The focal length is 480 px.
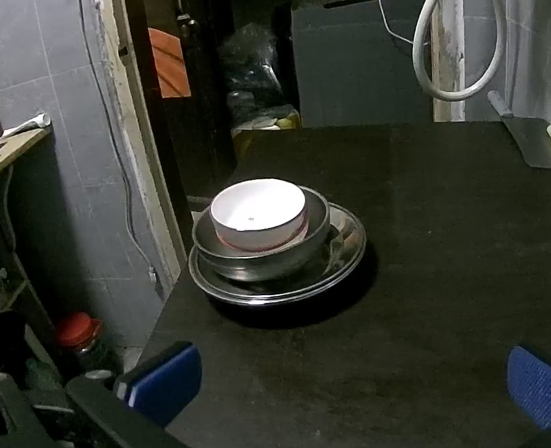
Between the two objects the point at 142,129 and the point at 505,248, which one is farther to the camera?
the point at 142,129

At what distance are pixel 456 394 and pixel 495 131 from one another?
49.7 cm

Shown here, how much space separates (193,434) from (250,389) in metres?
0.056

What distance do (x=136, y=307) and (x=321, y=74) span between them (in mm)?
868

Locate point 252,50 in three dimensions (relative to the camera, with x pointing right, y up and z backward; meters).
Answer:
(-0.110, 0.718, -1.923)

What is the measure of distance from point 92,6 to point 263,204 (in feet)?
2.647

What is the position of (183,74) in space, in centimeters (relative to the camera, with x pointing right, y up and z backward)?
(-37.0, 57.5, -179.6)

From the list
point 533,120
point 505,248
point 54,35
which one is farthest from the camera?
point 54,35

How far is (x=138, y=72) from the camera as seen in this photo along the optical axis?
107.8 centimetres

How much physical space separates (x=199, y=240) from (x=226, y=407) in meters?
0.155

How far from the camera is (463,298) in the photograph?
0.384 meters

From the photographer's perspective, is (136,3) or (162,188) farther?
(162,188)

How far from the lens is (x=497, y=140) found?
0.644m

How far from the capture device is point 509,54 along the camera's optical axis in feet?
2.705

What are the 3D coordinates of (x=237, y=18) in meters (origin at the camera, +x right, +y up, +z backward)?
(-0.194, 0.925, -2.045)

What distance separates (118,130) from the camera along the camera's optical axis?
1.096m

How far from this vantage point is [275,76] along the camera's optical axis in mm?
1897

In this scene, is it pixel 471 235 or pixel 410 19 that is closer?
pixel 471 235

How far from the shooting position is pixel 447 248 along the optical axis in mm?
447

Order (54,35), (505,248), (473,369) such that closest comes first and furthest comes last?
(473,369) → (505,248) → (54,35)

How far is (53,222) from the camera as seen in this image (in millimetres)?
1257

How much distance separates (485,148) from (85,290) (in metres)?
1.189

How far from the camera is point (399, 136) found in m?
0.704
